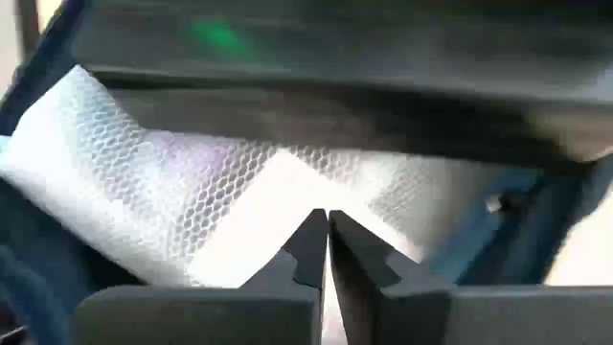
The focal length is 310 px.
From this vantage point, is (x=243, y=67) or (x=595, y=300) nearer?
(x=595, y=300)

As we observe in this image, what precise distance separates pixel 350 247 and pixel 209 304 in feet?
0.156

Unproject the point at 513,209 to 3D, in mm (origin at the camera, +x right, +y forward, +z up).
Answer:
(116, 173, -20)

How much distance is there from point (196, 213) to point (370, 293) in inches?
4.40

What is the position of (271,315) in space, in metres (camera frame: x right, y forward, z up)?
(-0.004, 0.035, -0.016)

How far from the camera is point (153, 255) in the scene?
0.149 meters

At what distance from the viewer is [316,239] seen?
80mm

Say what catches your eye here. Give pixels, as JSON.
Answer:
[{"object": "clear honeycomb-textured plastic pouch", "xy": [192, 182]}]

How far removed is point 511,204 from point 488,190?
0.048ft

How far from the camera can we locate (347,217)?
98 millimetres

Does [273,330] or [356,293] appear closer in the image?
[273,330]

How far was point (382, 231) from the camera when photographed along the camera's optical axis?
16.7 cm

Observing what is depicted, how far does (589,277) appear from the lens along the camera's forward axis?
0.553ft

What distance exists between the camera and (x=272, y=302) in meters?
0.034

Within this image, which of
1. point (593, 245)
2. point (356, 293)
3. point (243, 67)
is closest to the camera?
point (356, 293)

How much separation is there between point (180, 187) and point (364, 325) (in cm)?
11.7

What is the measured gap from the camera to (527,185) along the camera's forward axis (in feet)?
0.568

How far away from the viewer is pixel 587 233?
0.169 metres
